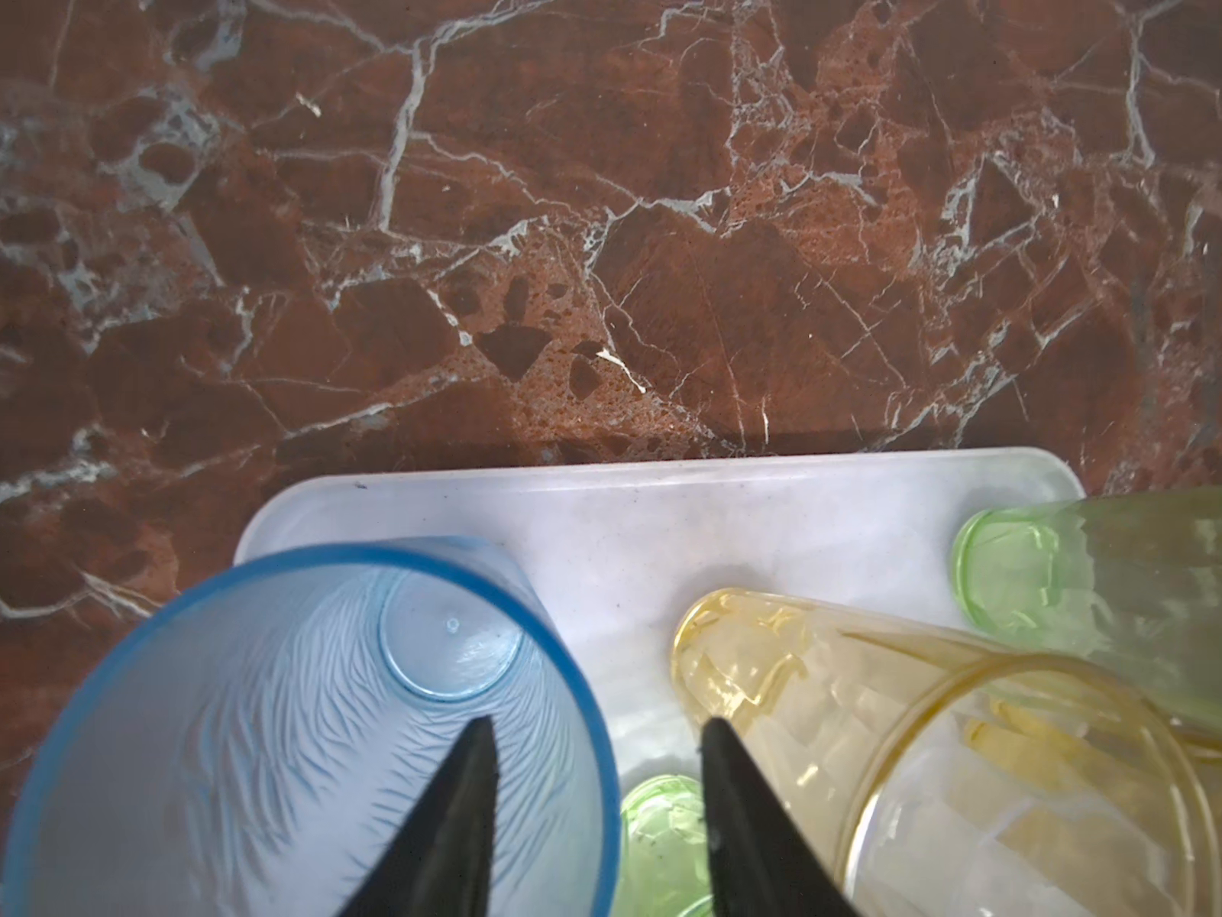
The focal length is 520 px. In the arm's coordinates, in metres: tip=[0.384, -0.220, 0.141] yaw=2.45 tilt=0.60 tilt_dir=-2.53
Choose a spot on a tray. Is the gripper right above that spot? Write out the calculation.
Tray: at (667, 516)
Spot straight below the gripper: (552, 618)
Offset right in the image ≈ 0.051 m
Offset up in the image ≈ 0.040 m
Image right, in the arm's axes = (cos(yaw), sin(yaw)) = (cos(2.45), sin(2.45)) = (-0.770, 0.638)
Image up, in the arm's axes = (-sin(yaw), cos(yaw)) = (-0.638, -0.770)
Move = offset right × image right + offset up × image up = 0.051 × (-0.770, 0.638) + 0.040 × (-0.638, -0.770) = (-0.065, 0.002) m
Target = tip + move = (0.384, -0.220) + (-0.065, 0.002) = (0.319, -0.218) m
Distance to move = √((-0.065)² + 0.002²) = 0.065 m
Lined up (within 0.02 m)? 0.065 ≥ 0.02, so no
